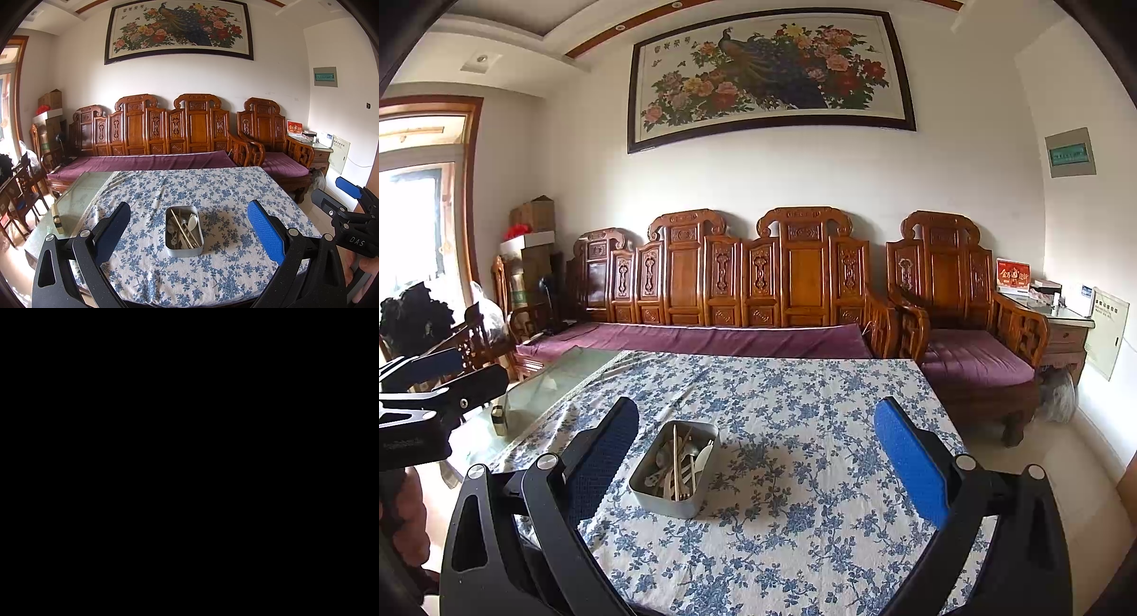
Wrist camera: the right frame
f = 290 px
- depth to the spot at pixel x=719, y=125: 4.7 feet
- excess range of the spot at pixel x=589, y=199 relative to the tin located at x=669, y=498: 4.4 feet
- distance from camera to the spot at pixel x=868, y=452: 1.7 feet
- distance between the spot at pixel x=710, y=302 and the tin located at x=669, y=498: 4.3 feet
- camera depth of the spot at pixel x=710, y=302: 5.4 feet
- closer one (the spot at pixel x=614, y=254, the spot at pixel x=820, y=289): the spot at pixel x=820, y=289
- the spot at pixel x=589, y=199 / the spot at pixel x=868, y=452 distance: 7.3 feet
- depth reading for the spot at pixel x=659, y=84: 4.5 feet
